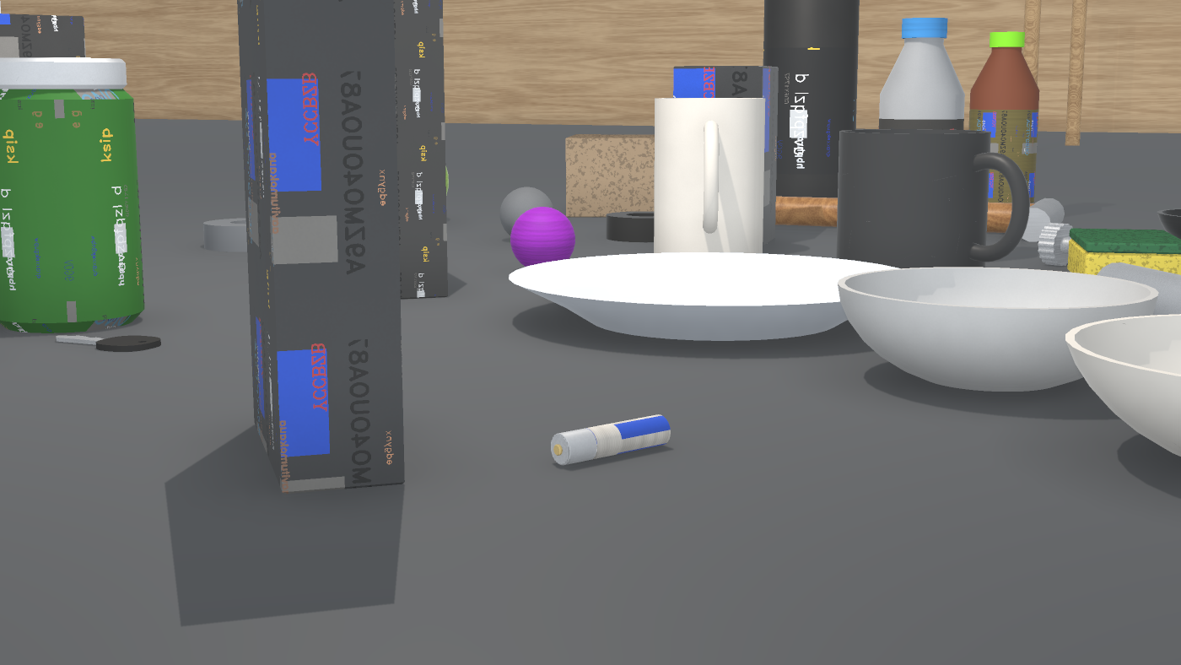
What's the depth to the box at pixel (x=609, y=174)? 135.9 centimetres.
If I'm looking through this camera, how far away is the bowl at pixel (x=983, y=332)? 55.3 centimetres.
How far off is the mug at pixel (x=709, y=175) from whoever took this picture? 97.3 centimetres.
